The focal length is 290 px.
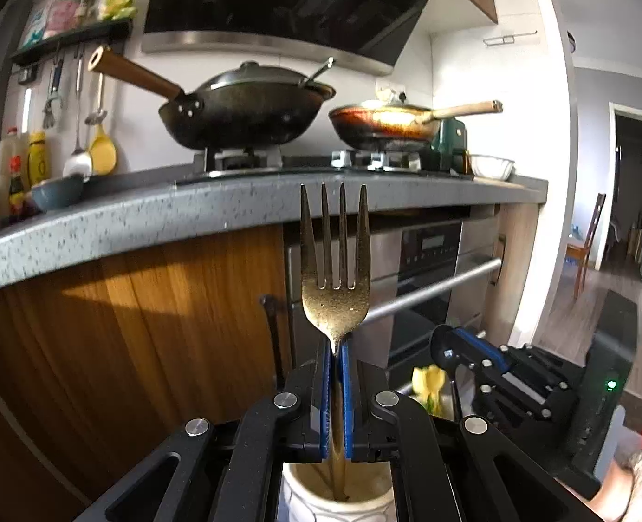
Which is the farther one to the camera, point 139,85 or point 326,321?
point 139,85

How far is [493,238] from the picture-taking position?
65.6 cm

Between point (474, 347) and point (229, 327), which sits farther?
point (229, 327)

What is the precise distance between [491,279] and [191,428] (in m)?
0.84

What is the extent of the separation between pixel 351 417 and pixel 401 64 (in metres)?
1.35

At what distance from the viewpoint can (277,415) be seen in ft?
0.23

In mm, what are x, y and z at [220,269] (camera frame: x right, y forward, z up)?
(-114, 309, -9)

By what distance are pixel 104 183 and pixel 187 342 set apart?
0.60m

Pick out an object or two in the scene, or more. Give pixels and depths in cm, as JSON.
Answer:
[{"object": "grey countertop", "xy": [175, 213], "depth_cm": 24.0}, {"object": "gold fork", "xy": [335, 305], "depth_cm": 13.2}, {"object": "black wok", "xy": [249, 111], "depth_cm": 42.1}, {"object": "frying pan", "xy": [384, 125], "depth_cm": 62.4}, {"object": "cream ceramic holder", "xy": [337, 515], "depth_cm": 11.7}]

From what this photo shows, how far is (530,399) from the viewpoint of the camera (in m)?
0.14

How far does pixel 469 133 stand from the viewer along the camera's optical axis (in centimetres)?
104.9

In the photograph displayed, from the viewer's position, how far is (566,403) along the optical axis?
12.5 cm

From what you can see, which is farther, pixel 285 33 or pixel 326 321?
pixel 285 33

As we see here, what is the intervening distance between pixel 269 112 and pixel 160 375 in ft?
1.42

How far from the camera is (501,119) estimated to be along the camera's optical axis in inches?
35.33

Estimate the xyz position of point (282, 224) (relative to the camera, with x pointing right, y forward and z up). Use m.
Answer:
(-0.046, 0.336, 0.043)

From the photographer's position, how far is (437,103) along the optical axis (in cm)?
114.1

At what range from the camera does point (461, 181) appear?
47.3 centimetres
